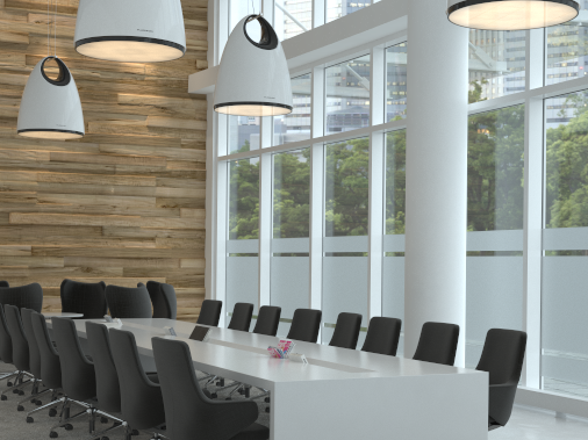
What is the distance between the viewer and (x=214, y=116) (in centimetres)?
1750

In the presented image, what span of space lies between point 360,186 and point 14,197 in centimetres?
587

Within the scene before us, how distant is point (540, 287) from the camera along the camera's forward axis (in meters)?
10.4

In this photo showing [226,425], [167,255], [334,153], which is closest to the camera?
[226,425]

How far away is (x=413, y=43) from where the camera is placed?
1109cm

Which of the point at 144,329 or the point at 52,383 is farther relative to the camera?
the point at 144,329

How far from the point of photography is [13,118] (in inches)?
647

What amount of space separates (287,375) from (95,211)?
11205 mm

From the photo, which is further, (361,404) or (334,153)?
(334,153)

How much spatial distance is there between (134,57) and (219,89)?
269 cm

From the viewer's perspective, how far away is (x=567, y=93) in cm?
1016

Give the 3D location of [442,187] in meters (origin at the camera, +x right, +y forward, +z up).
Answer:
(1.56, 10.86, 0.34)

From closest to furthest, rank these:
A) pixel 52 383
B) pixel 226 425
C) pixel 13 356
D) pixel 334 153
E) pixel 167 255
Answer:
pixel 226 425 → pixel 52 383 → pixel 13 356 → pixel 334 153 → pixel 167 255

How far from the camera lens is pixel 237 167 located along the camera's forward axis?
56.3 ft

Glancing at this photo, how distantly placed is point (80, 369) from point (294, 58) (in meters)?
7.57

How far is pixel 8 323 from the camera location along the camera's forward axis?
10342 mm

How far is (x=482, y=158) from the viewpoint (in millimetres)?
11431

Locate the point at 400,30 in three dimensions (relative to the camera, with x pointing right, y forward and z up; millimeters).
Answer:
(1306, 12748, 2319)

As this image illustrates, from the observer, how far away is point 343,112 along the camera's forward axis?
46.9ft

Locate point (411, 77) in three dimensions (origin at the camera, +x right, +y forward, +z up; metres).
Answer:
(1.26, 11.09, 1.52)

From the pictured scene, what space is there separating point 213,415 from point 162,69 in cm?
1224

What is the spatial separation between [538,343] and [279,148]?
6.29 metres

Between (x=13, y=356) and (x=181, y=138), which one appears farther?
(x=181, y=138)
